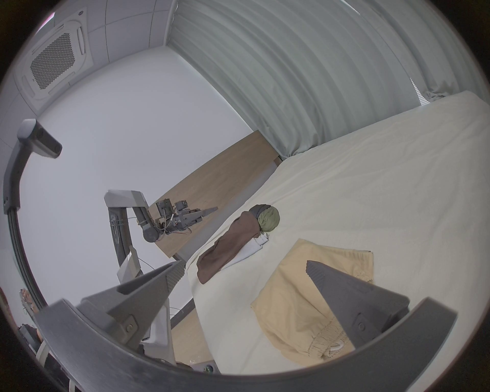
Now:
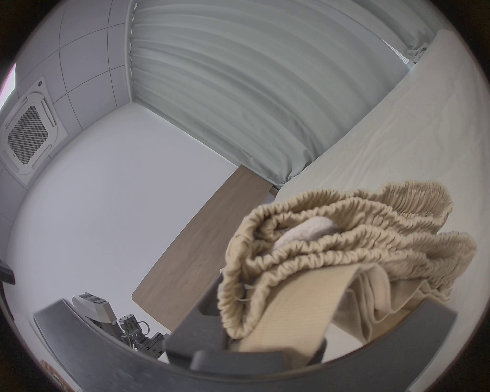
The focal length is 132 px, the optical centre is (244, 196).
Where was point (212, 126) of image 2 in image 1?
[242, 89]
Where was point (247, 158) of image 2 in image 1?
[264, 126]
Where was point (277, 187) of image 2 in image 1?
[281, 159]
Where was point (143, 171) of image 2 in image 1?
[168, 112]
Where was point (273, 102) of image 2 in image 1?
[302, 87]
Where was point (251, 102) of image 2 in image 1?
[284, 80]
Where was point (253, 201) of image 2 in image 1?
[259, 163]
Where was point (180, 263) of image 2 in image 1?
[189, 196]
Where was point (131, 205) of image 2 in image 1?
[152, 138]
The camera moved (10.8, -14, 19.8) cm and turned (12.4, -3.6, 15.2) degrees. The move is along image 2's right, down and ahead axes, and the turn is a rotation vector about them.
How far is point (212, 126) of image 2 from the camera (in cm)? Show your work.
In image 1: (242, 89)
Lens distortion: too large to triangulate
Depth by eye ≈ 117.8 cm
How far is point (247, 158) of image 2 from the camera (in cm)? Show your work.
In image 1: (264, 126)
Lens distortion: too large to triangulate
Depth by eye ≈ 131.6 cm
